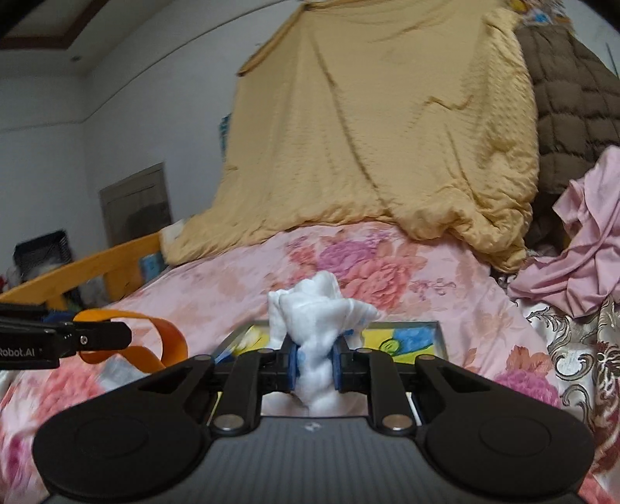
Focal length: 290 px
Input: how far away is the surface at (448, 345) from the camera in this shot
A: 34 in
B: 16 in
Output: B
Input: how far away is the surface at (495, 136) from the camera in this shot
A: 21 in
B: 11 in
Output: A
Input: how far away is the surface at (421, 184) from the camera in this shot
A: 98 in
B: 51 in
C: 27 in
D: 14 in
Output: C
Input: how far away is the surface at (117, 115) from the camera in this shot
A: 123 in
B: 59 in
Output: B
